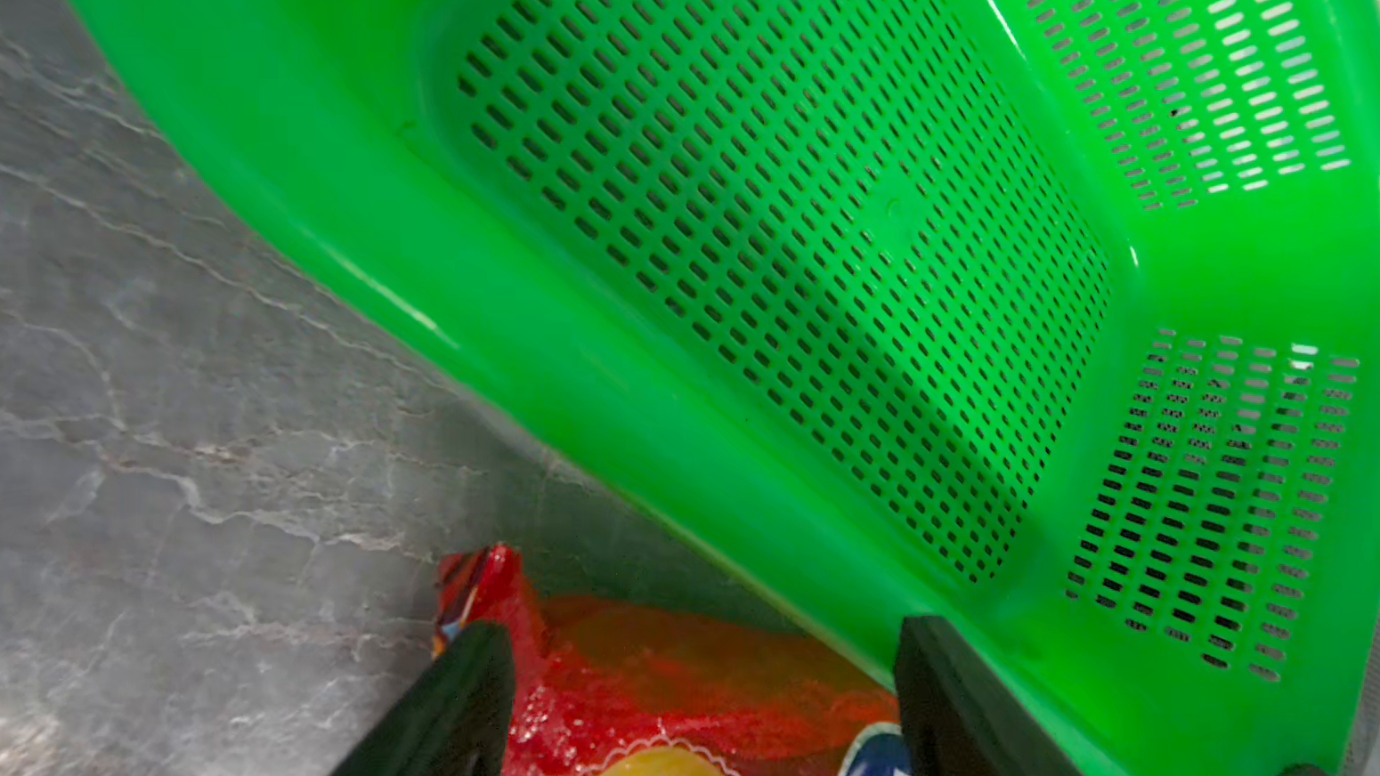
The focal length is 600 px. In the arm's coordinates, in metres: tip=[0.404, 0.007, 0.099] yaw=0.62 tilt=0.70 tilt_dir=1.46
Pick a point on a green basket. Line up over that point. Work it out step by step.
Green basket: at (861, 151)
Spot straight below the gripper: (545, 520)
Gap right in the image: about 0.110 m
Gap up in the image: about 0.111 m
Image right, in the arm's axes = (cos(yaw), sin(yaw)) = (cos(0.62), sin(0.62)) = (0.814, 0.581)
Image up, in the arm's axes = (-sin(yaw), cos(yaw)) = (-0.581, 0.814)
Move = gap right * image right + gap up * image up = 0.110 * (0.814, 0.581) + 0.111 * (-0.581, 0.814) = (0.025, 0.154) m
Goal = tip + move = (0.404, 0.007) + (0.025, 0.154) = (0.429, 0.161) m
Distance to move = sqrt(0.025^2 + 0.154^2) = 0.156 m
Lined up before the move (within 0.02 m)? 0.156 >= 0.02, so no
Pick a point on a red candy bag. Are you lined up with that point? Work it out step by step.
Red candy bag: at (701, 745)
Spot straight below the gripper: (545, 520)
Gap right in the image: about 0.028 m
Gap up in the image: about -0.046 m
Image right, in the arm's axes = (cos(yaw), sin(yaw)) = (cos(0.62), sin(0.62)) = (0.814, 0.581)
Image up, in the arm's axes = (-sin(yaw), cos(yaw)) = (-0.581, 0.814)
Move = gap right * image right + gap up * image up = 0.028 * (0.814, 0.581) + (-0.046) * (-0.581, 0.814) = (0.050, -0.021) m
Goal = tip + move = (0.404, 0.007) + (0.050, -0.021) = (0.454, -0.014) m
Distance to move = sqrt(0.050^2 + (-0.021)^2) = 0.054 m
Lined up (within 0.02 m)? 0.054 >= 0.02, so no
